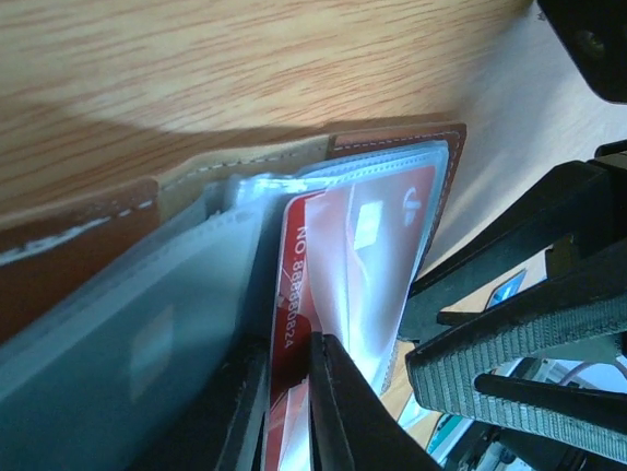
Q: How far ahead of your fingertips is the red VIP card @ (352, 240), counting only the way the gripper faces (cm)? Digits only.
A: 1.1
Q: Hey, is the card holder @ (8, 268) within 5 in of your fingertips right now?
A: Yep
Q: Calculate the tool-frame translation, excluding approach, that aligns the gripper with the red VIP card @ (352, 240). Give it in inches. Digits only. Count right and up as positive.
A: [0.6, 0.9]
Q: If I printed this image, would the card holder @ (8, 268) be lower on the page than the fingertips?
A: Nope
